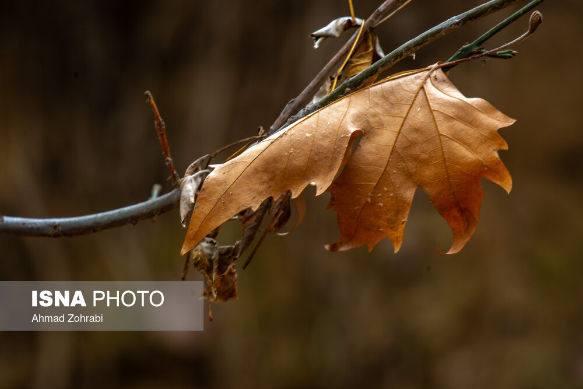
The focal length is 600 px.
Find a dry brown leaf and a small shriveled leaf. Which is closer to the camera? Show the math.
Dry brown leaf: at (380, 164), depth ≈ 27.7 cm
Small shriveled leaf: at (334, 29), depth ≈ 31.6 cm
Depths: 27.7 < 31.6
Answer: dry brown leaf
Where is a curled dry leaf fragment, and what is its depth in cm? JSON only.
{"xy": [207, 262], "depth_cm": 30.3}
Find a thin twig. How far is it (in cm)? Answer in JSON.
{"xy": [501, 49], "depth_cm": 27.1}
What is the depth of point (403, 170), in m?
0.278
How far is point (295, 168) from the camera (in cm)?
27.8
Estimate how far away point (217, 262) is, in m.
0.303
